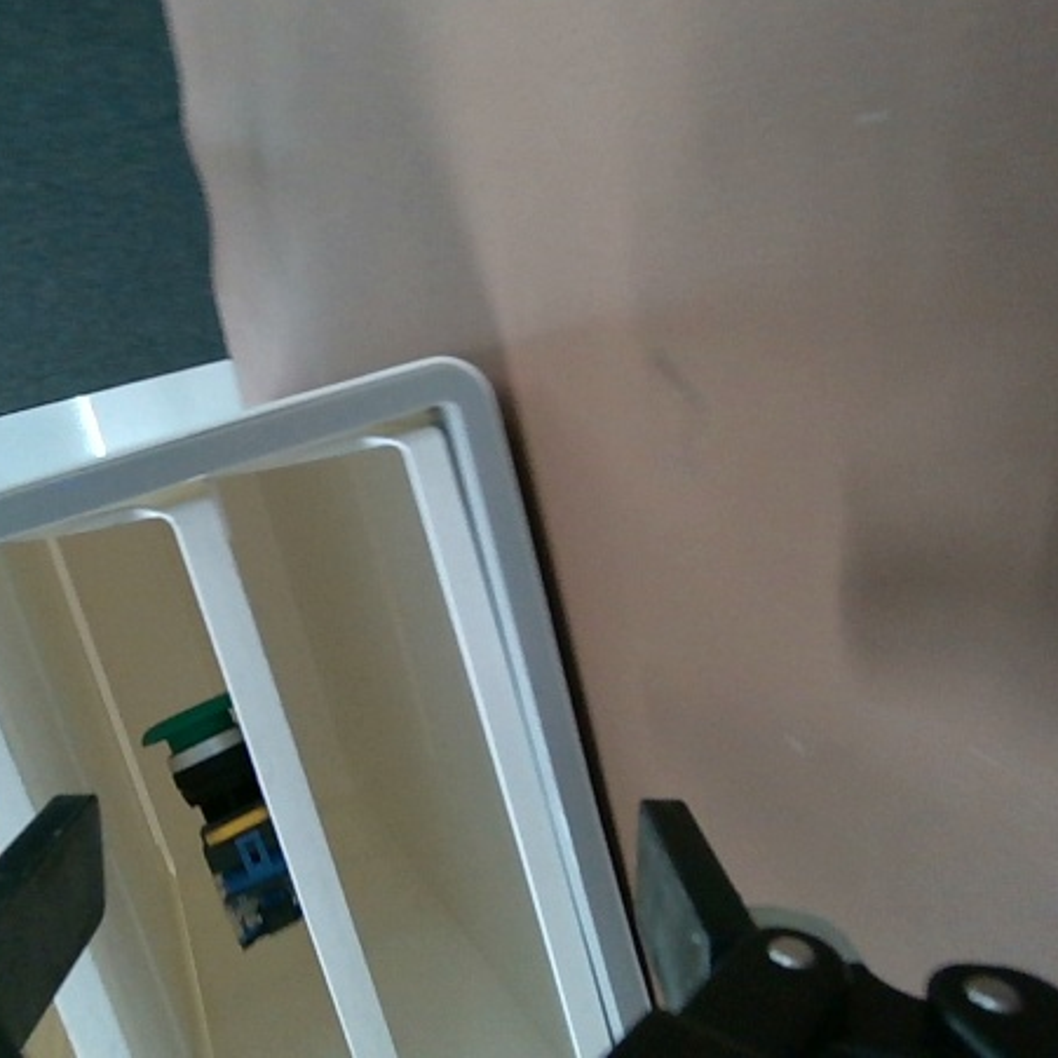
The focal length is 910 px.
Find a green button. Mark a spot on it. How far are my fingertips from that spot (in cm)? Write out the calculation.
Where the fingertips would meet: pixel (370, 848), depth: about 16.4 cm
Green button: pixel (224, 812), depth: about 30.2 cm
Forward = object depth - fingertip depth = 30.2 - 16.4 = 13.8 cm
Right of the fingertips: about -5.7 cm
Down from the fingertips: about 4.0 cm
Straight-line distance = sqrt(forward^2 + right^2 + down^2) = sqrt(13.8^2 + (-5.7)^2 + 4.0^2) = 15.5 cm
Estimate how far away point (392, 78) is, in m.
0.269
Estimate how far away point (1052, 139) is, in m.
0.104
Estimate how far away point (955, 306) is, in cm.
12.2
